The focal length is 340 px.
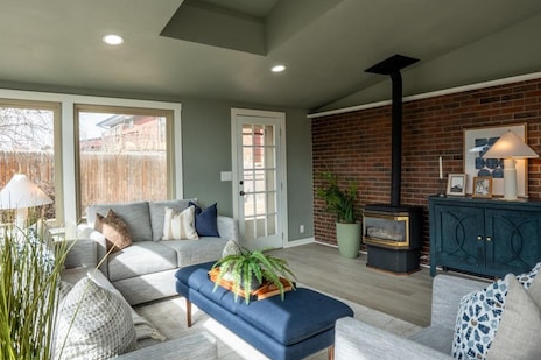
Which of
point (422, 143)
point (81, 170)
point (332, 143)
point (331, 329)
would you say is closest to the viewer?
point (331, 329)

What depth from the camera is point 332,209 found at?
5.12 metres

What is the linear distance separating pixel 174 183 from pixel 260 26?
2180 mm

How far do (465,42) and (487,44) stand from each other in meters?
0.22

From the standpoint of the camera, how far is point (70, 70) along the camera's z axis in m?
3.17

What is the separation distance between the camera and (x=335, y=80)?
4530mm

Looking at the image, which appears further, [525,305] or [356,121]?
[356,121]

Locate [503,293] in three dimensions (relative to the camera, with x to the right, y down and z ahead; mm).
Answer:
(822, 400, 1285)

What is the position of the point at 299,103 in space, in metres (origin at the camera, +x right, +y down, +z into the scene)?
(0.43, -1.20, 5.23)

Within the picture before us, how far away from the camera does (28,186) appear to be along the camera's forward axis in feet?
8.62

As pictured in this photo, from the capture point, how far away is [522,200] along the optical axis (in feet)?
10.9

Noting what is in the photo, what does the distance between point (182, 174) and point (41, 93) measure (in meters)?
1.80

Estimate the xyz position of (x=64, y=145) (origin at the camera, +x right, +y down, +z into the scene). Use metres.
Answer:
(-2.25, -0.38, 3.49)

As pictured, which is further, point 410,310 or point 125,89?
point 125,89

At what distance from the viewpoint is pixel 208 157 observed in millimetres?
4574

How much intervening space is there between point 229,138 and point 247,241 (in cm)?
155

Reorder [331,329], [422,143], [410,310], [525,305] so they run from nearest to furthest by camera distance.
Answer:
[525,305]
[331,329]
[410,310]
[422,143]

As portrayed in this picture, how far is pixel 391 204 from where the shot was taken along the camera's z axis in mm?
4272

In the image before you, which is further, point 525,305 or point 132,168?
point 132,168

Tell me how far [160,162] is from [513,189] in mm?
3844

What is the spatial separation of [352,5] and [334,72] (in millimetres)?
1417

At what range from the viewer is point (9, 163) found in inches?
126

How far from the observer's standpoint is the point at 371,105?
473cm
